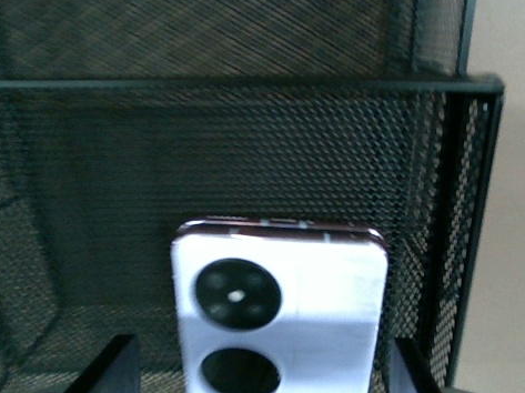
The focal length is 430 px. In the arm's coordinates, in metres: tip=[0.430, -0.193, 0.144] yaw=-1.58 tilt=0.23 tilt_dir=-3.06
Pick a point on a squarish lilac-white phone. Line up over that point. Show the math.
Squarish lilac-white phone: pixel (281, 323)
Where the gripper would land: (269, 329)
Offset right in the picture ≈ 0.005 m
Offset up in the picture ≈ 0.002 m
Picture right, in the arm's axes = (cos(yaw), sin(yaw)) = (cos(-1.58), sin(-1.58)) = (-0.009, -1.000)
Picture up, in the arm's axes = (-sin(yaw), cos(yaw)) = (1.000, -0.009)
Move = offset right × picture right + offset up × picture up = 0.005 × (-0.009, -1.000) + 0.002 × (1.000, -0.009) = (0.002, -0.005) m
New position = tip + move = (0.430, -0.193) + (0.002, -0.005) = (0.432, -0.198) m
Length of the move = √(0.002² + (-0.005)²) = 0.005 m
Lined up before the move (within 0.02 m)? 0.005 < 0.02, so yes
